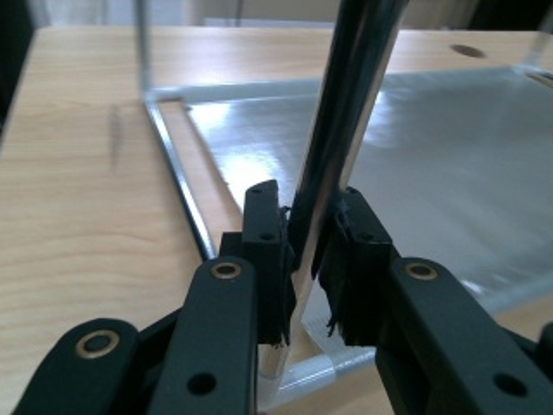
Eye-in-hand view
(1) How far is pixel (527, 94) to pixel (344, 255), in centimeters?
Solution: Measured in 3D, the distance from pixel (527, 94) to pixel (344, 255) is 47.5 centimeters.
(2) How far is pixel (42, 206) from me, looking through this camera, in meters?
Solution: The camera sees pixel (42, 206) at a depth of 0.210 meters.
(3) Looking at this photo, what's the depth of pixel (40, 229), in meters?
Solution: The estimated depth of pixel (40, 229) from the camera is 0.198 meters.
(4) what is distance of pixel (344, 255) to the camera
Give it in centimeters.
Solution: The z-distance from the camera to pixel (344, 255) is 8.3 centimeters.
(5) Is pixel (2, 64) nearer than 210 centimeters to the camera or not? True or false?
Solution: true
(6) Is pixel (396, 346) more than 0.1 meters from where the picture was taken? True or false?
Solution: false
